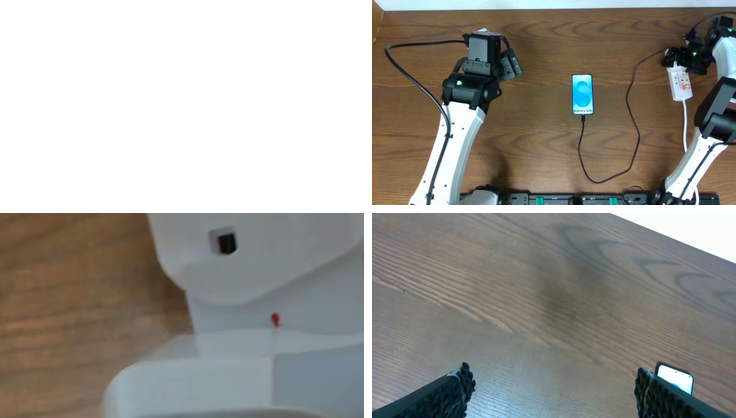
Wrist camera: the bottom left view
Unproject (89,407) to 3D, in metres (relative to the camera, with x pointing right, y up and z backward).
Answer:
(-0.034, -0.034, -0.156)

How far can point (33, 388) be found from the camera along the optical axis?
0.163m

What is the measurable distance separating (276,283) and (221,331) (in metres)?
0.019

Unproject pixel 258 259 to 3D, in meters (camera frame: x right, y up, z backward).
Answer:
(0.017, 0.012, -0.090)

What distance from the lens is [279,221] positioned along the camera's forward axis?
0.086 m

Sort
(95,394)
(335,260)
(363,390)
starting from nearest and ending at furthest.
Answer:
1. (363,390)
2. (335,260)
3. (95,394)

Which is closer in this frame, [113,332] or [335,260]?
[335,260]

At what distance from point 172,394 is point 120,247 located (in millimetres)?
73

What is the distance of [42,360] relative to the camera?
15.8cm

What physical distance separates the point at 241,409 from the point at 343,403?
1.6 cm

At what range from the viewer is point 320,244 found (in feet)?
0.277

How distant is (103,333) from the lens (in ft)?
0.478

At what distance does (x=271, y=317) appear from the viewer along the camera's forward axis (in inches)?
3.68

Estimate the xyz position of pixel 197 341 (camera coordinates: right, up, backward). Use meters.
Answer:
(0.004, -0.006, -0.094)

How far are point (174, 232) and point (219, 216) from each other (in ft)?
0.037

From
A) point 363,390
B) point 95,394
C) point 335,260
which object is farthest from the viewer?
point 95,394

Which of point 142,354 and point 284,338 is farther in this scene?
point 142,354

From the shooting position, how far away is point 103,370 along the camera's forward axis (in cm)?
14.9

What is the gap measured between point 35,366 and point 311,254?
116mm

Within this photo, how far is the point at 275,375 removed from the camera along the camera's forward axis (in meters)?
0.068

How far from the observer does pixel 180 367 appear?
77 millimetres

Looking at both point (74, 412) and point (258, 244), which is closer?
point (258, 244)

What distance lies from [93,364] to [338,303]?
0.093 meters
